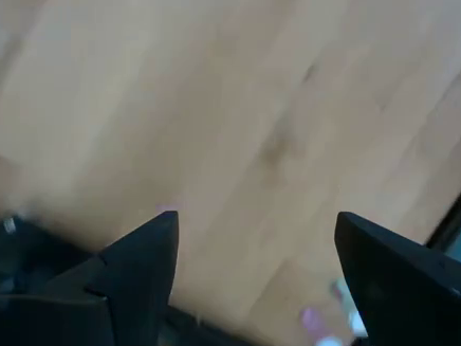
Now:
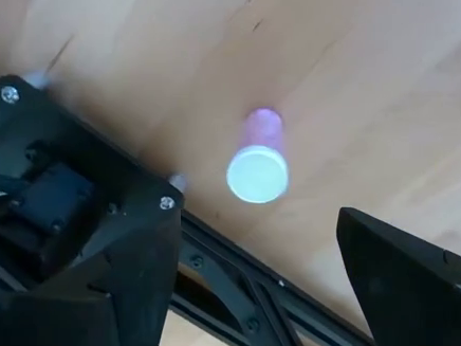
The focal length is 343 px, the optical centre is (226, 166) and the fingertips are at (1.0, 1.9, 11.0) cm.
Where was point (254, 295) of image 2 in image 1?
[179, 327]
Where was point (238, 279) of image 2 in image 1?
[166, 318]
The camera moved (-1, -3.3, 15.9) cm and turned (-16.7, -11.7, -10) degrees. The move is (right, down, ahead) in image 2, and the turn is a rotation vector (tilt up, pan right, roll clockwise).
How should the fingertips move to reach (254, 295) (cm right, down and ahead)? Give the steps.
Match in image 1: (179, 327)
Lens distortion: small
Corrected for the turn = (179, 327) rotated by (16.7, 11.7, 10) degrees = (234, 212)
Shift in y = 212 - 295 = -83 px
Pixels from centre = 212 - 166 = 46 px
Depth = (focal length * move down - pixels from centre * move ahead) / shift = (343 * (-3.3) - 46 * 15.9) / (-83) = (-1131.9 - 731.4) / (-83) = -1863.3 / (-83) = 22.4 cm
Right of the camera = (x - centre x) * depth / focal length = (254 - 226) * 22.4 / 343 = 1.8 cm
Down from the camera = (y - centre y) * depth / focal length = (295 - 166) * 22.4 / 343 = 8.4 cm
From the fingertips = (right, down, depth) - fingertips = (1.8, 8.4, 22.4) - (1.0, 1.9, 11.0) = (0.8, 6.5, 11.4) cm
Between the fingers? no
